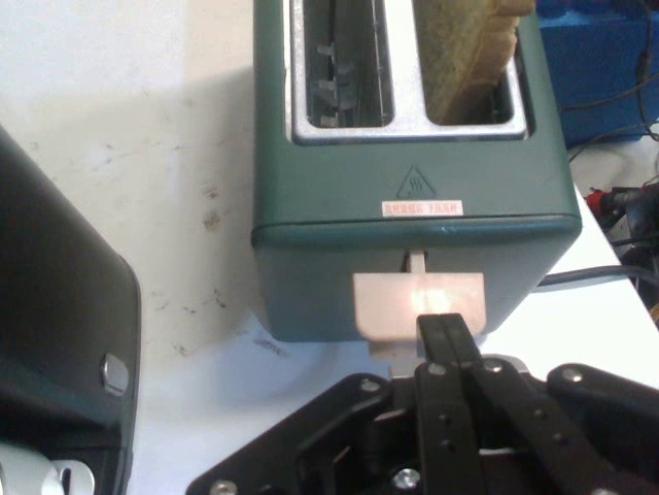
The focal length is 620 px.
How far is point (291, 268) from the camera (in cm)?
25.2
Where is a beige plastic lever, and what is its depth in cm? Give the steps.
Location: (418, 303)
Opposite edges: (356, 325), (483, 279)
Span in the image = √((483 − 356)² + (325 − 279)²) = 135 px
Physical span ≈ 5.2 cm
Depth = focal length × physical span ÷ span in the image = 620 × 5.2 ÷ 135 = 23.9 cm
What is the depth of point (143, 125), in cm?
43.2
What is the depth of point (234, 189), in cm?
41.5
